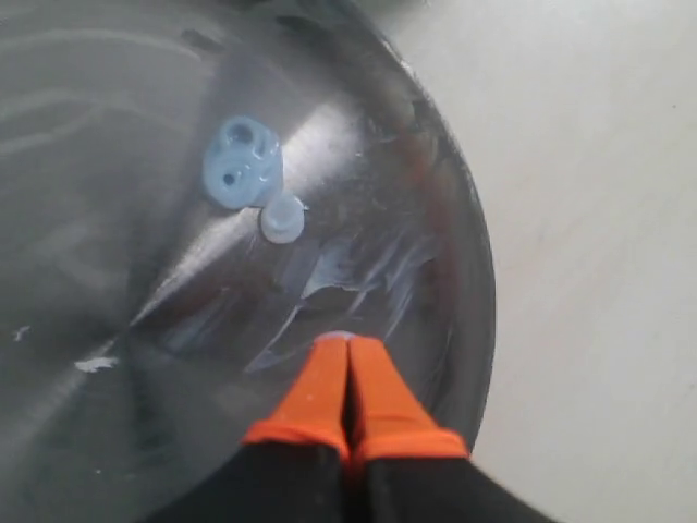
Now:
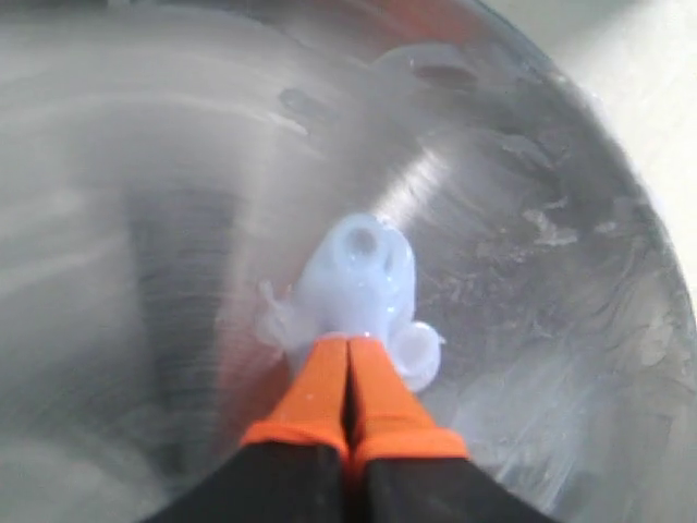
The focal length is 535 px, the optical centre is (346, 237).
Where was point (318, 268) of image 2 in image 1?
[212, 151]
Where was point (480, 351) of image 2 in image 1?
[335, 219]
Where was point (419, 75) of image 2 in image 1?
[280, 23]
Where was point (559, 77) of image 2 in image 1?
[382, 30]
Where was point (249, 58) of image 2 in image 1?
[160, 7]
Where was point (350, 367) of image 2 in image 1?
on the gripper
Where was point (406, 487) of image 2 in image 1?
on the gripper
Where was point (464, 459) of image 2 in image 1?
on the gripper
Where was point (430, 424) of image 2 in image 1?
on the gripper
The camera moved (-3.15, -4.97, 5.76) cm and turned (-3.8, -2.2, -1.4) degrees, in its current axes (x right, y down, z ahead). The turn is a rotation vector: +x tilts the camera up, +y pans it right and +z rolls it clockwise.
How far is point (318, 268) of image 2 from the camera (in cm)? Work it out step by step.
Match in image 1: (212, 151)
Lens distortion: small
Corrected for the turn = (212, 151) rotated by (3.8, 2.2, 1.4) degrees = (235, 112)
Parallax in y = 112 - 268 = -156 px
Pixels from centre = 112 - 237 = -125 px
Depth = (focal length · move down - pixels from centre · move ahead) / parallax = (535 · (-4.97) - (-125) · 5.76) / (-156) = (-2658.95 - (-720)) / (-156) = -1938.95 / (-156) = 12.4 cm
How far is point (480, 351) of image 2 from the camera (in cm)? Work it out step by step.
Match in image 1: (335, 219)
Lens distortion: small
Corrected for the turn = (335, 219) rotated by (3.8, 2.2, 1.4) degrees = (356, 183)
Parallax in y = 183 - 351 = -168 px
Pixels from centre = 183 - 237 = -54 px
Depth = (focal length · move down - pixels from centre · move ahead) / parallax = (535 · (-4.97) - (-54) · 5.76) / (-168) = (-2658.95 - (-311.04)) / (-168) = -2347.91 / (-168) = 14.0 cm
